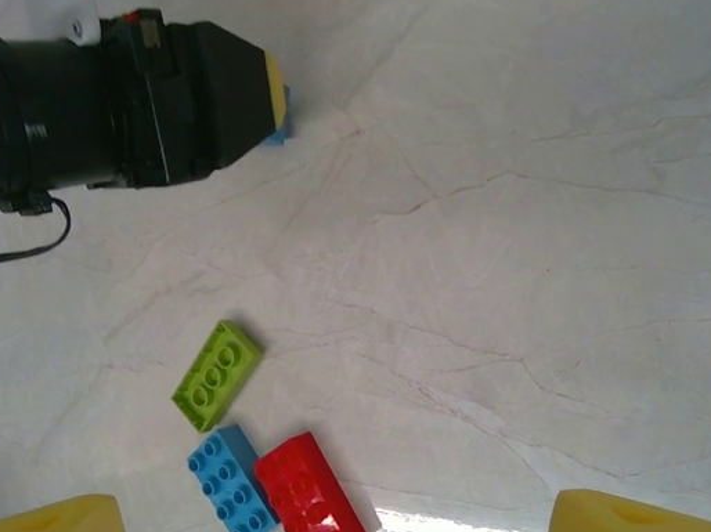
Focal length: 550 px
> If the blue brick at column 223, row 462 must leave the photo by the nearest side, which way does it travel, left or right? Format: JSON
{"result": "left"}
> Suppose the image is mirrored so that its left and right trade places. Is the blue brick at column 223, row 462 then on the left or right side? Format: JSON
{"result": "right"}
